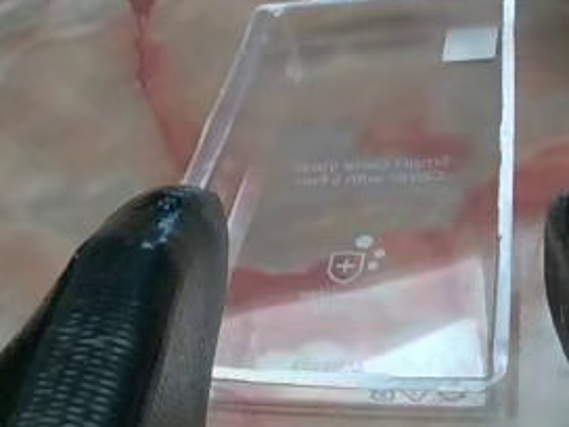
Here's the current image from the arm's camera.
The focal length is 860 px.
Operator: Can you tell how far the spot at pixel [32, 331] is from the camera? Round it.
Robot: About 7cm.
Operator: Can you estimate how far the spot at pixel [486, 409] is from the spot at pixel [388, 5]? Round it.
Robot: About 18cm.
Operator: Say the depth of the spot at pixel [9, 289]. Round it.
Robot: About 28cm.
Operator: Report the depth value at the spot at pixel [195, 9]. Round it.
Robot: About 40cm.
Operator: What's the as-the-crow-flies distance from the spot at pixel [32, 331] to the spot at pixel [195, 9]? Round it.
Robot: About 34cm.
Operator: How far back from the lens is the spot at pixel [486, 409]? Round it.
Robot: About 20cm.
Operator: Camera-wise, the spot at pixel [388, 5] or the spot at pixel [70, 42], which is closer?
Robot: The spot at pixel [388, 5].
